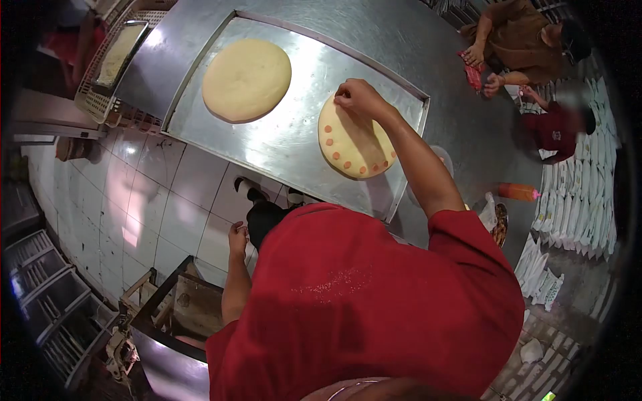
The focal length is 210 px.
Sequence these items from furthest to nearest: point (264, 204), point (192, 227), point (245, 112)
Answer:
point (192, 227) → point (264, 204) → point (245, 112)

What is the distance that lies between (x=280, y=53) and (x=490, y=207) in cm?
83.5

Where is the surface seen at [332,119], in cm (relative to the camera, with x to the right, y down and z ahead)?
(4.2, -19.1, 49.4)

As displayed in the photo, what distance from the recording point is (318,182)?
542mm

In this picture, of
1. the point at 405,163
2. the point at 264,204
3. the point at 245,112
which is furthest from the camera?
the point at 264,204

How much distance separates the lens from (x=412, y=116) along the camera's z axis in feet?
1.860

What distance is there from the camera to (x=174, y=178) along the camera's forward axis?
1.241 m

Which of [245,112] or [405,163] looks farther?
[245,112]

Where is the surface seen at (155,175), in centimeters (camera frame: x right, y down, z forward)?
(-121.8, -15.3, 121.3)

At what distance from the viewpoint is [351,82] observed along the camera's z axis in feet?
1.366

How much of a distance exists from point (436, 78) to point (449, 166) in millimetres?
339

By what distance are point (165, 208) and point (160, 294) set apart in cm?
69.3

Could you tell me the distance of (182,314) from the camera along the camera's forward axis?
1075 millimetres

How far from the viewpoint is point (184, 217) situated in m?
1.302

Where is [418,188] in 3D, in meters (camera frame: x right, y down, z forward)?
(0.200, -0.014, 0.365)

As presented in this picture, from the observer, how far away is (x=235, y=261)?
53.5 cm

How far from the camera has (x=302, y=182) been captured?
1.753 feet

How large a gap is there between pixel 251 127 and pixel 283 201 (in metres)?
0.901

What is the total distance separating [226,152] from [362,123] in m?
0.358

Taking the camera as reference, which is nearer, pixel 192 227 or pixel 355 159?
pixel 355 159

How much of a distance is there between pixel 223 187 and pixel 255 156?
0.922 m

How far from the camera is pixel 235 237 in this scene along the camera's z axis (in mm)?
630

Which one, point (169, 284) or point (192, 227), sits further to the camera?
point (192, 227)
